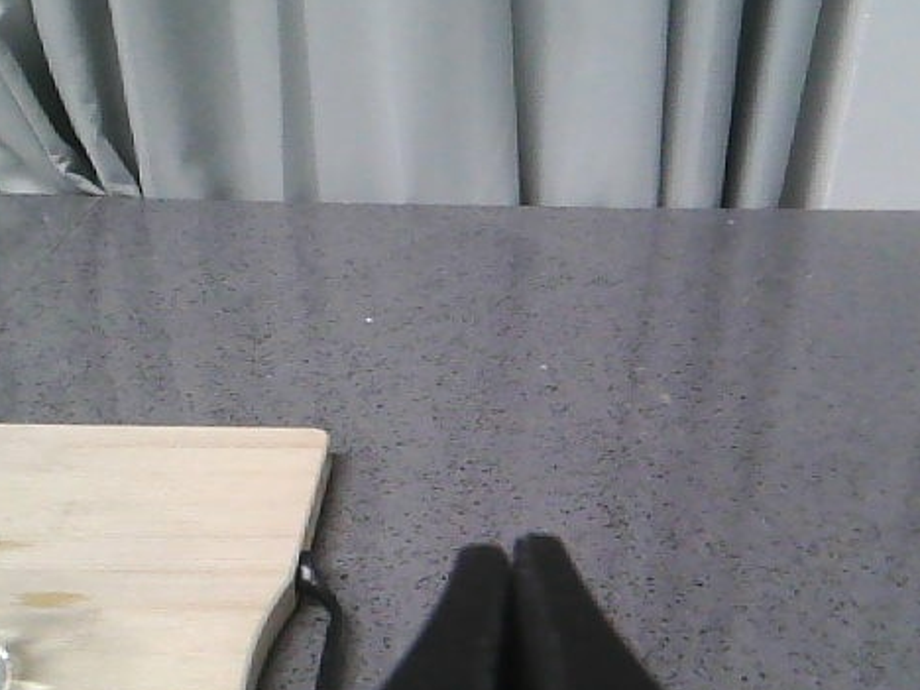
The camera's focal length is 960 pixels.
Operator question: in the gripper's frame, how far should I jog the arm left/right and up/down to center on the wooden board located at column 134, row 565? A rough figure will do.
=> Left by 6 inches / down by 6 inches.
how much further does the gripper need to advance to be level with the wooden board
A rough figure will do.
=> 9 inches.
